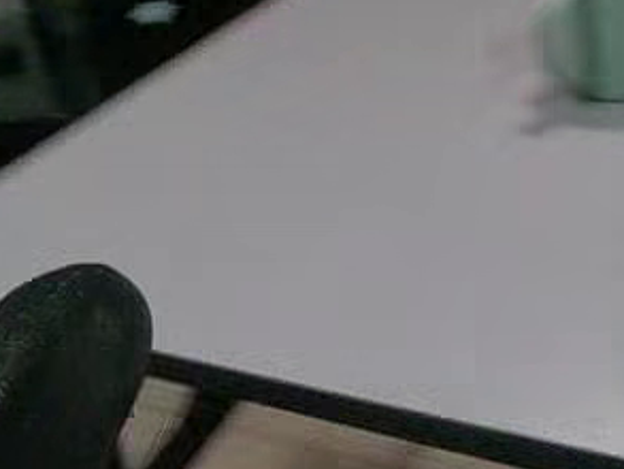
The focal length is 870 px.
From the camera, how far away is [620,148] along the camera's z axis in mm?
434

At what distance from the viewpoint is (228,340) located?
35.2 centimetres

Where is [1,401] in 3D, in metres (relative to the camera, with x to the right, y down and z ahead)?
(-0.025, 0.013, 0.070)

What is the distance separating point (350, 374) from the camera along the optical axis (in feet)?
1.06

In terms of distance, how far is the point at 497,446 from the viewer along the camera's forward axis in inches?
11.33

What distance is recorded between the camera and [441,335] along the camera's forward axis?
1.096 ft

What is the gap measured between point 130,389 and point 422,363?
238 millimetres

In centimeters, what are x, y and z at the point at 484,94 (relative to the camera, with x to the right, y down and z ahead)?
(10.2, -8.1, 51.2)

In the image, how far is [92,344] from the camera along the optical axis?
0.08 metres

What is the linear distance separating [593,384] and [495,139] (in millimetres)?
195

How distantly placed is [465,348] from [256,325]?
0.283ft

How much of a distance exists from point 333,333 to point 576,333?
0.306 feet

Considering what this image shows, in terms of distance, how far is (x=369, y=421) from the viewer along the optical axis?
31.0cm

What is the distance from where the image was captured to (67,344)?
0.260 feet

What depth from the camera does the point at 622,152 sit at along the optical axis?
16.99 inches

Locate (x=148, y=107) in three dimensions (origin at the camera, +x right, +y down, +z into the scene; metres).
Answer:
(-0.108, -0.083, 0.584)
